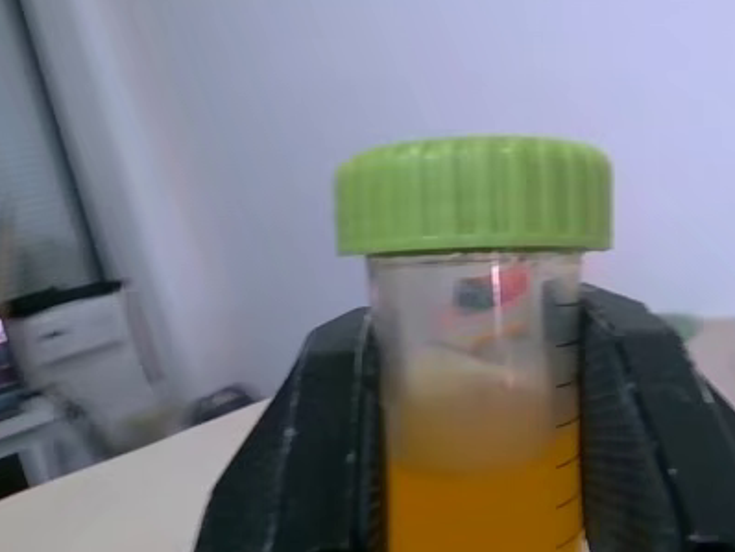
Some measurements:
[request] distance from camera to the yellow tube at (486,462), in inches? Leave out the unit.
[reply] 3.1
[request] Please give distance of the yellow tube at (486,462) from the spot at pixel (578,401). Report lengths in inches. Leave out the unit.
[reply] 0.6
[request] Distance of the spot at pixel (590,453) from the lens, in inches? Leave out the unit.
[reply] 3.2
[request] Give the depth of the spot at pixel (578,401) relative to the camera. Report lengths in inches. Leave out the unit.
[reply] 3.4
